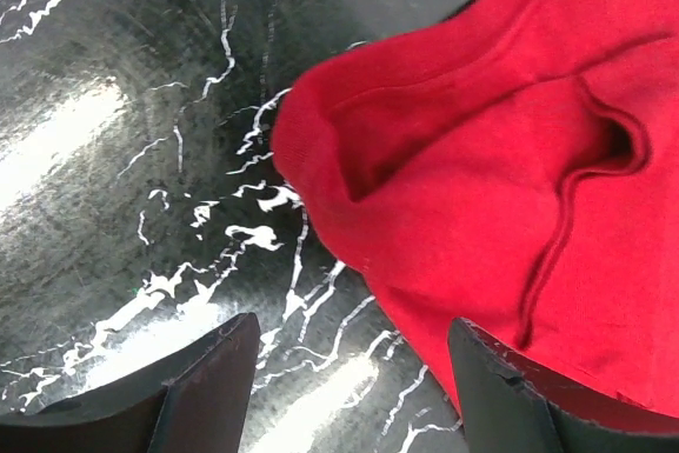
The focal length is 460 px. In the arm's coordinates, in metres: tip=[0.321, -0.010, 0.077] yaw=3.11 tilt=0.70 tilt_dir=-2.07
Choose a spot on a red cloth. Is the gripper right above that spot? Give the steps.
Red cloth: pixel (516, 162)
Spot straight below the gripper: (303, 279)
Error right in the picture ≈ 0.101 m
Error up in the picture ≈ 0.052 m
Picture right, in the arm's axes = (cos(yaw), sin(yaw)) = (cos(3.11), sin(3.11)) = (-1.000, 0.032)
Picture up, in the arm's axes = (-sin(yaw), cos(yaw)) = (-0.032, -1.000)
Move = error right × picture right + error up × picture up = 0.101 × (-1.000, 0.032) + 0.052 × (-0.032, -1.000) = (-0.103, -0.049) m
Goal = tip + move = (0.321, -0.010) + (-0.103, -0.049) = (0.218, -0.059) m
Distance to move = √((-0.103)² + (-0.049)²) = 0.114 m
Lined up (within 0.02 m)? 0.114 ≥ 0.02, so no
